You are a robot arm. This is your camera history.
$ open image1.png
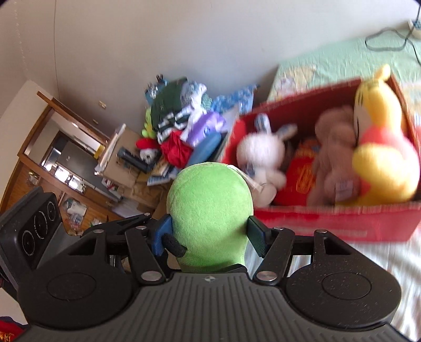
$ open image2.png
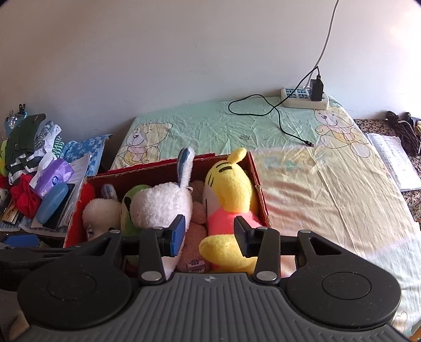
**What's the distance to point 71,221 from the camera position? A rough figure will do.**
25 centimeters

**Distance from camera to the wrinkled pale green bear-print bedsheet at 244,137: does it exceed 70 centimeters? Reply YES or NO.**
NO

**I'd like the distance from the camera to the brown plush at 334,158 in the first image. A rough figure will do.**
19 centimeters

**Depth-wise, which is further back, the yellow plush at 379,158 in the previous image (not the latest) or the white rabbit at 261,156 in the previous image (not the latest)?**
The white rabbit

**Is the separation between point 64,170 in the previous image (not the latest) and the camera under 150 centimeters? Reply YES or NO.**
NO

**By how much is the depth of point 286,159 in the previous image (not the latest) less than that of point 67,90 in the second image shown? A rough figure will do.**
27 centimeters

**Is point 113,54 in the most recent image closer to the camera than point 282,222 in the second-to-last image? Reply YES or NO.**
NO

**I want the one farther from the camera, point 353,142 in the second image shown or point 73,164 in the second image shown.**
Point 73,164 in the second image shown

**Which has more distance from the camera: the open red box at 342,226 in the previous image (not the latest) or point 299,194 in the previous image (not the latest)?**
Point 299,194 in the previous image (not the latest)

